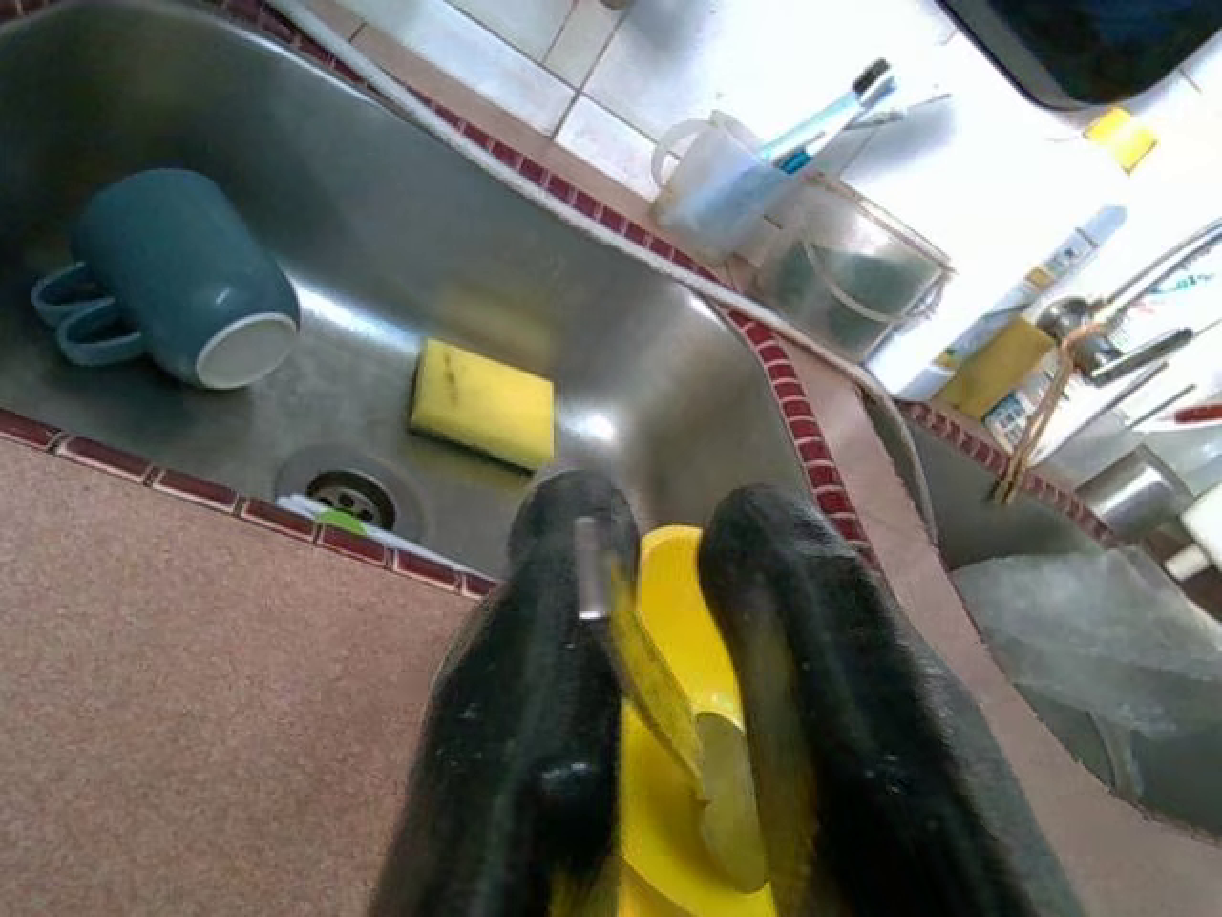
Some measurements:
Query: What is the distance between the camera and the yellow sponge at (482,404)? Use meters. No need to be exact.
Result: 0.51 m
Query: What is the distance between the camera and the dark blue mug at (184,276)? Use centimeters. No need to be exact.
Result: 38 cm
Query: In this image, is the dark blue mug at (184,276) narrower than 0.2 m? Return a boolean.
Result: True
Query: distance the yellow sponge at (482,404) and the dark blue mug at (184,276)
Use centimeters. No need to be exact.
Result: 19 cm
